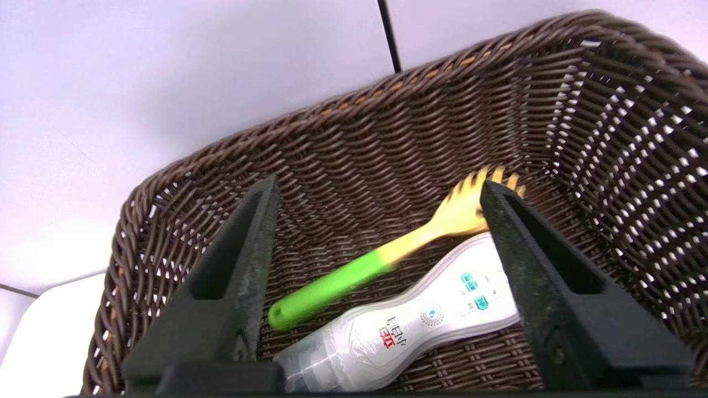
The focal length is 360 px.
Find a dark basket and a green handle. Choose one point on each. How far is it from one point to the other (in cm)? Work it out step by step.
Dark basket: at (568, 101), depth ~ 20.6 cm
Green handle: at (301, 304), depth ~ 23.9 cm
Offset across the image ~ 20.5 cm
Depth offset = 23.9 - 20.6 = 3.3 cm
Straight-line distance = sqrt(offset across the image**2 + depth offset**2) = sqrt(20.5**2 + 3.3**2) = 20.8 cm
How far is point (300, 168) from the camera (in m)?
0.227
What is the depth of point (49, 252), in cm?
30.0
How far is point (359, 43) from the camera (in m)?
0.186
